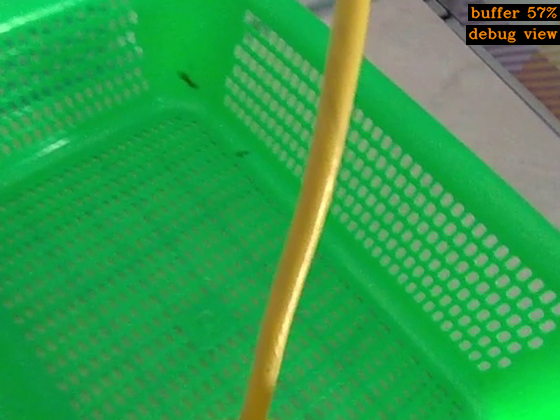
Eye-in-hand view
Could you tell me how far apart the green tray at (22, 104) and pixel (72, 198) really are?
Approximately 6.2 centimeters

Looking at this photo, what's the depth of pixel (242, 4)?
Approximately 32.0 centimeters

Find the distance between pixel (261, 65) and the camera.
Approximately 33.2 centimeters

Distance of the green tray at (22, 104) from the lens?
Approximately 31.0 centimeters

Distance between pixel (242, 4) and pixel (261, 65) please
Approximately 3.6 centimeters

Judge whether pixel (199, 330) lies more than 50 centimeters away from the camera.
No

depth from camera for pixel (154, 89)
Approximately 36.6 centimeters

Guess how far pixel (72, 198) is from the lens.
Approximately 32.2 centimeters

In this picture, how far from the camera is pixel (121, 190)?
Approximately 33.1 centimeters

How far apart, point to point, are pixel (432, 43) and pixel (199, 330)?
Approximately 32.5 centimeters

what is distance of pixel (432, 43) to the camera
Approximately 47.0 centimeters

